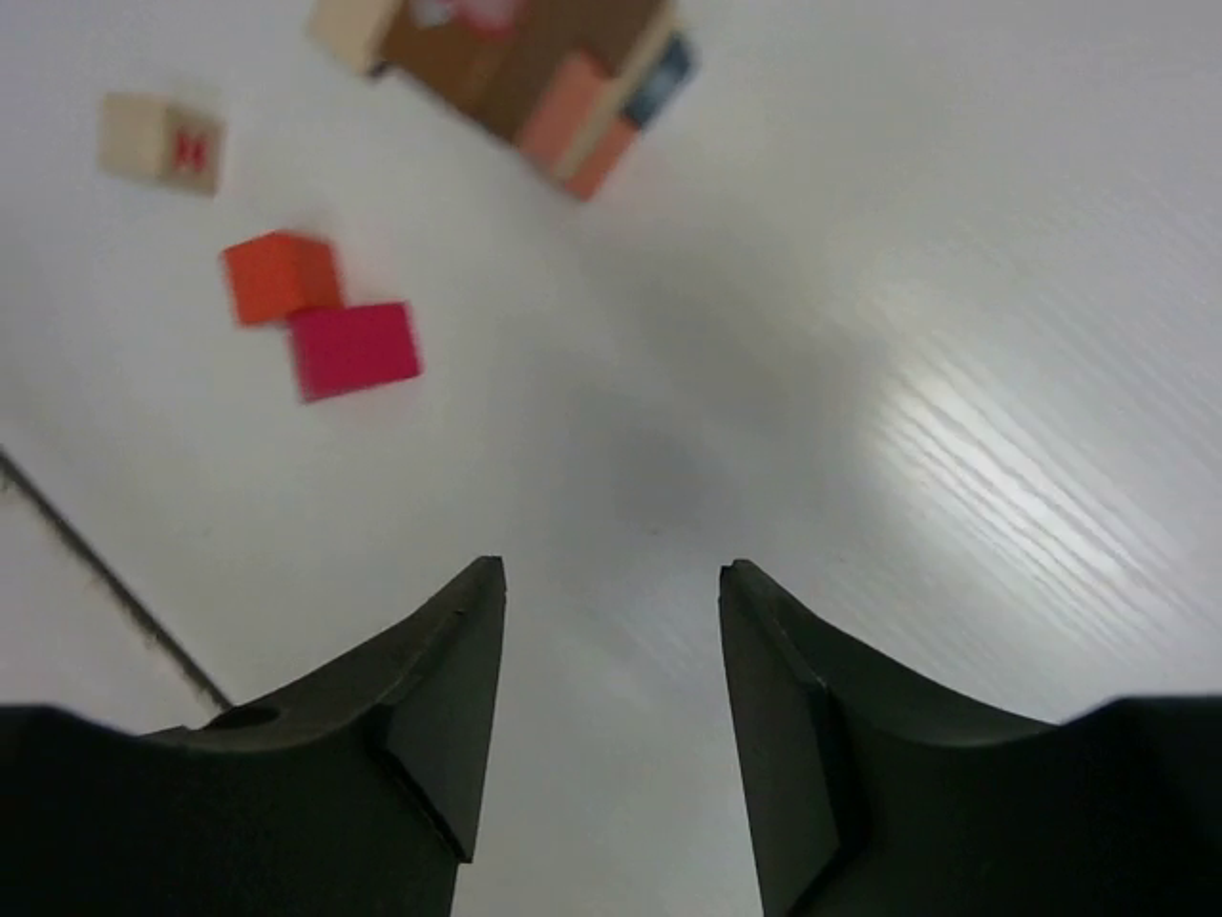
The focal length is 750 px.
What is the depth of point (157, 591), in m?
0.341
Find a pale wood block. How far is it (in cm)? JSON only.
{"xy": [163, 142], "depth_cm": 28.1}
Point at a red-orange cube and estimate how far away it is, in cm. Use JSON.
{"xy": [281, 272], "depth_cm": 27.2}
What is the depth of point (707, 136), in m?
0.255
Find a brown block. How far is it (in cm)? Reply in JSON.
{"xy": [558, 27], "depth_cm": 18.0}
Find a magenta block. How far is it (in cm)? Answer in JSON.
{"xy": [358, 348], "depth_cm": 28.2}
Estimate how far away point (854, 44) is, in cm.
24.0
